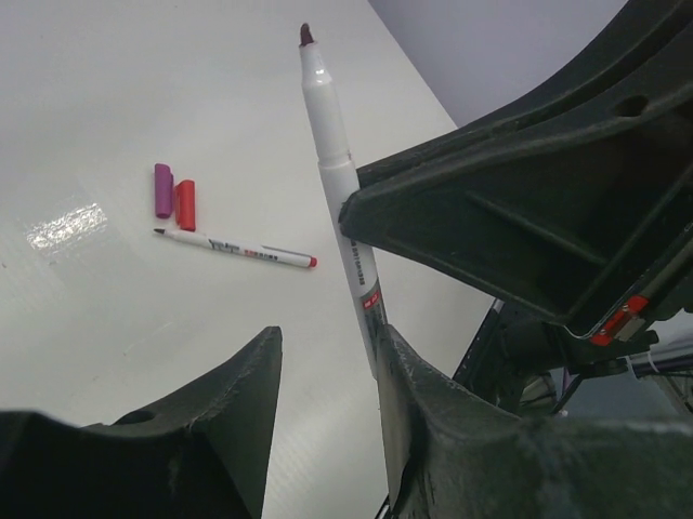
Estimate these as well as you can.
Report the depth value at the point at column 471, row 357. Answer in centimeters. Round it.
46
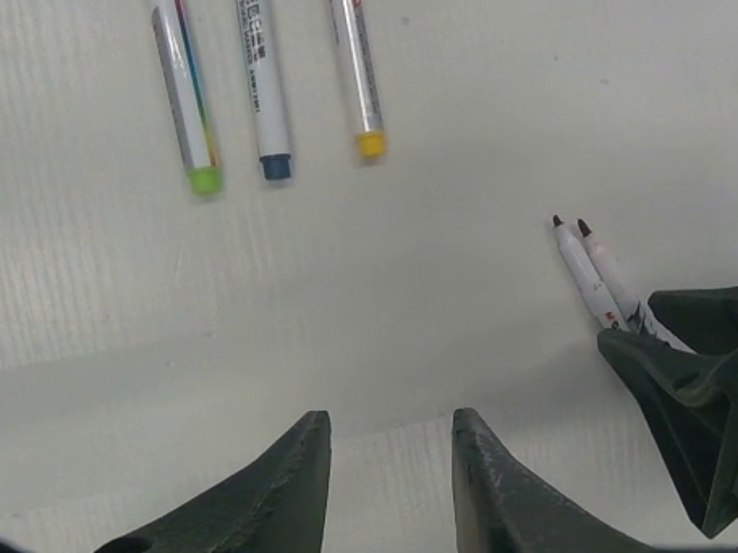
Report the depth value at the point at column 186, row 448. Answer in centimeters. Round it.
22
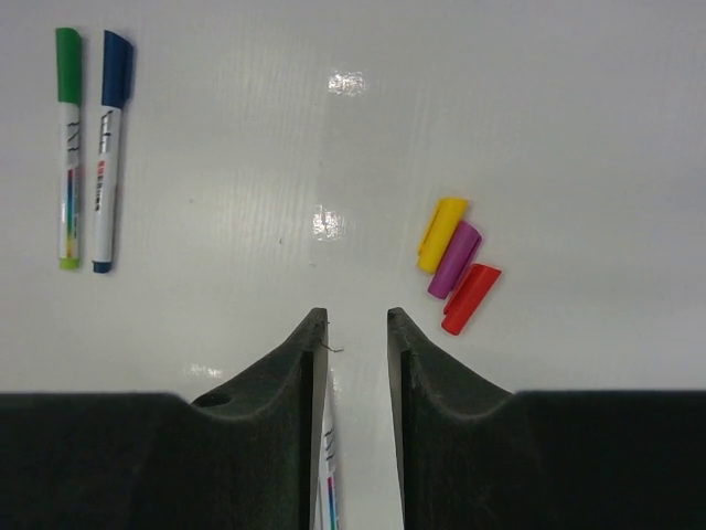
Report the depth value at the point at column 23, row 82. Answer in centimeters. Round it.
27
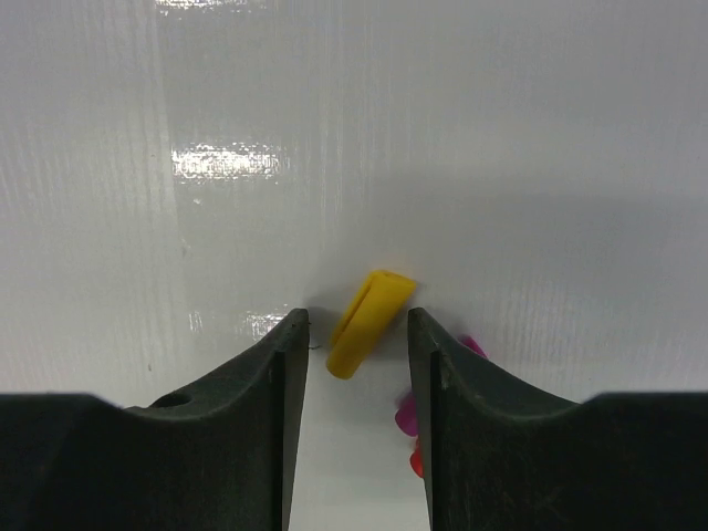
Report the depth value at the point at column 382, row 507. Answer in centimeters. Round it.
18
